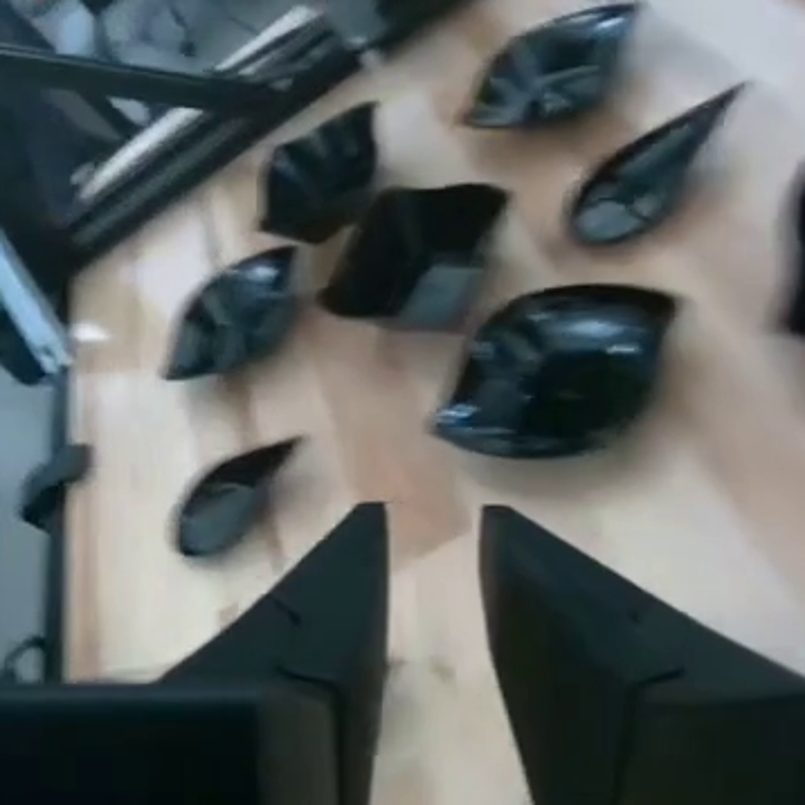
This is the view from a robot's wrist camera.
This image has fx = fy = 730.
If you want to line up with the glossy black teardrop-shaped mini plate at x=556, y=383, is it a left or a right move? That's right.
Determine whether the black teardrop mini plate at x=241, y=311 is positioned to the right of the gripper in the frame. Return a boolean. False
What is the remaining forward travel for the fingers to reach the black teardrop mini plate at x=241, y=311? 0.333 meters ahead.
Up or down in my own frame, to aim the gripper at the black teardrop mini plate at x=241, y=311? Move down.
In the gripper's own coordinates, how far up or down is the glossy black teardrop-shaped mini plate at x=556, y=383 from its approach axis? Shift 0.037 meters down.
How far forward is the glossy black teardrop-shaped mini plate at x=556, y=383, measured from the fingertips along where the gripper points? Looks like 0.179 meters.
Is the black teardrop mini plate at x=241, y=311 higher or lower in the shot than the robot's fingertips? The black teardrop mini plate at x=241, y=311 is higher in the shot.
